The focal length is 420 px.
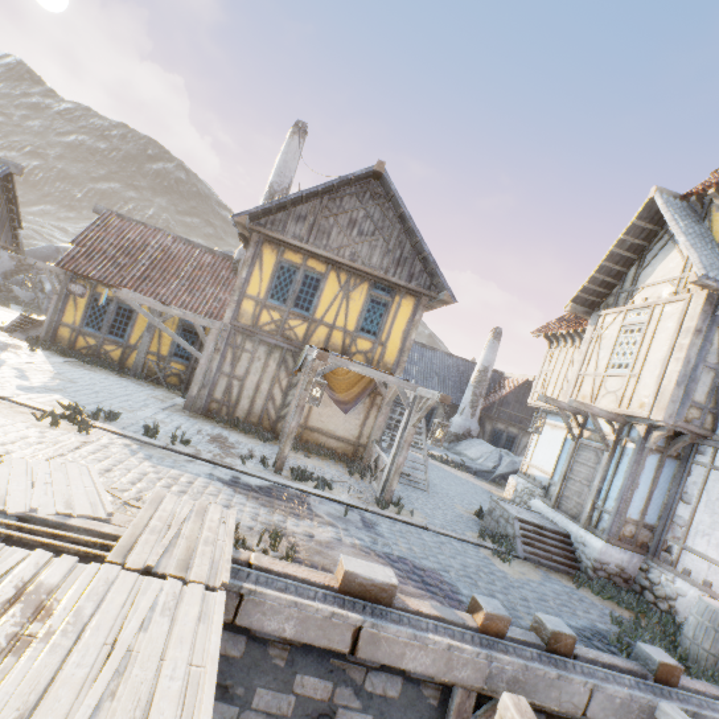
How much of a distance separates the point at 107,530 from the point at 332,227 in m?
10.7

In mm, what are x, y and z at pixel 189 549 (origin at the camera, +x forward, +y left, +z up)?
(4648, 1937, -2158)

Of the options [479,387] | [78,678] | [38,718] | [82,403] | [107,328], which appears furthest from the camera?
[479,387]

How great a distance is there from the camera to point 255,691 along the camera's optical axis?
188 inches

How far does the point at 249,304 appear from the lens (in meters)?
13.1

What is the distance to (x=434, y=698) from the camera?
519 centimetres

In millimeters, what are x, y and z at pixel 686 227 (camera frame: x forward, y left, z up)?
(10563, -7746, 3109)

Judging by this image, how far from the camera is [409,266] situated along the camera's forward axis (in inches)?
533

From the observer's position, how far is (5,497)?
4427 mm

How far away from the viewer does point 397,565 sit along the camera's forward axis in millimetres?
6990

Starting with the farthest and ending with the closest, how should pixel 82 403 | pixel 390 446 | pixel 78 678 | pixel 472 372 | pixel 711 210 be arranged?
pixel 472 372 > pixel 390 446 > pixel 711 210 > pixel 82 403 > pixel 78 678

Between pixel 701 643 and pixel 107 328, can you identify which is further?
pixel 107 328

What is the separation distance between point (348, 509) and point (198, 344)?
9810 mm

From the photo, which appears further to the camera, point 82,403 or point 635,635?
point 82,403

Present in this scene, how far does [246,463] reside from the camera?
962cm

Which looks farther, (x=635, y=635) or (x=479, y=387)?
(x=479, y=387)

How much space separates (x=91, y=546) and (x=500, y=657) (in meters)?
4.98

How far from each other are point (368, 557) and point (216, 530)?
108 inches

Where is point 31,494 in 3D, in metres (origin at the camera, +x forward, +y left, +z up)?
(4.74, 3.86, -1.59)

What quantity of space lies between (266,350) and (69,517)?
8904 millimetres

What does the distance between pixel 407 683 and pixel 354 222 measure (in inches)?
458

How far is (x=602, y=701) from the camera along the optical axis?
17.6 ft

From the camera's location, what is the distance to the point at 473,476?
20.6 meters
